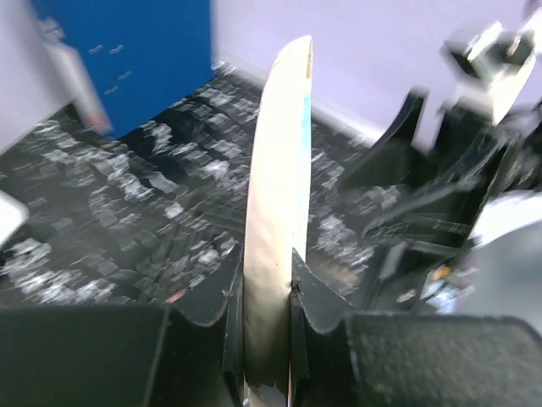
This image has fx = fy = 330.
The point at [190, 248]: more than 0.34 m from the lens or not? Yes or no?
yes

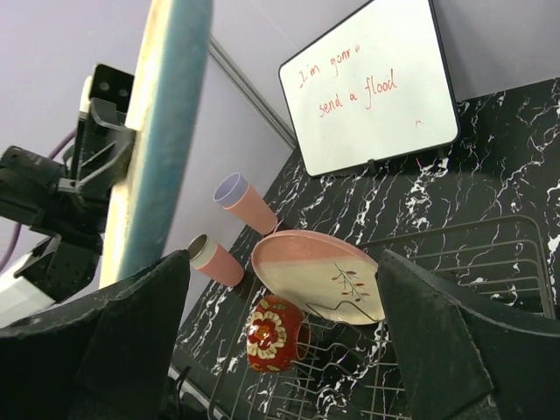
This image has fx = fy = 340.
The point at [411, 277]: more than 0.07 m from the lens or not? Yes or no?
yes

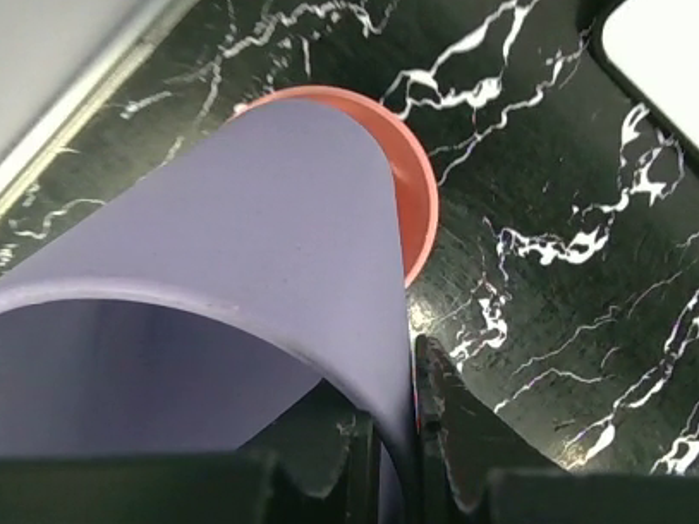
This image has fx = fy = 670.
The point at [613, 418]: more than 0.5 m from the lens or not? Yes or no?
no

